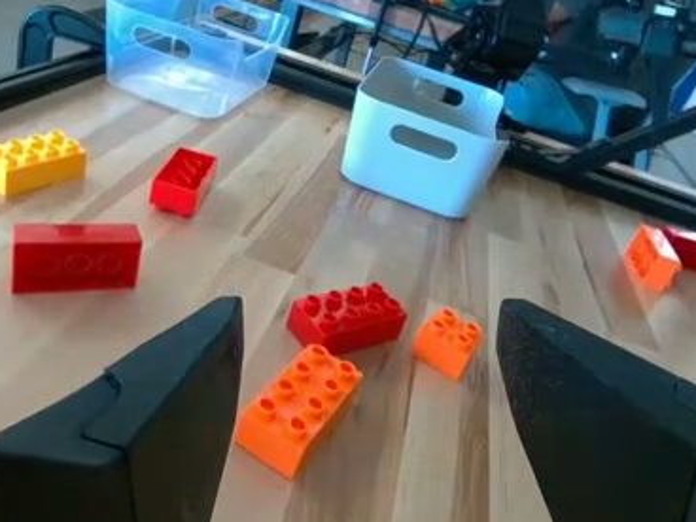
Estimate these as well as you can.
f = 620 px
Question: how wide is the small orange block at x=445, y=337, more than 2 cm? Return a boolean.
Answer: true

Question: Which one is more distant from the lens: the tilted red block at x=182, y=178 or the small orange block at x=445, y=337?
Answer: the tilted red block

Question: How far from the camera would you say the yellow block at x=31, y=161 is?
Answer: 39.5 cm

Question: How far from the tilted red block at x=182, y=178 is the small orange block at x=445, y=337?
Answer: 20.9 cm

